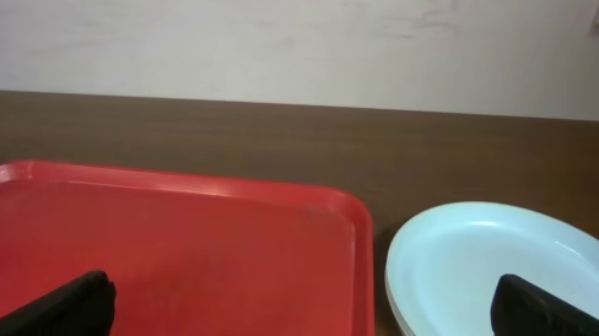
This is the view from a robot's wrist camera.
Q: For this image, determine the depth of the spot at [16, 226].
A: About 36.8 centimetres.
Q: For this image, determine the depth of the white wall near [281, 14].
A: About 55.2 centimetres.
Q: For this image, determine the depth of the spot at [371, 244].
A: About 33.2 centimetres.
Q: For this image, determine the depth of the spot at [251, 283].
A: About 31.6 centimetres.
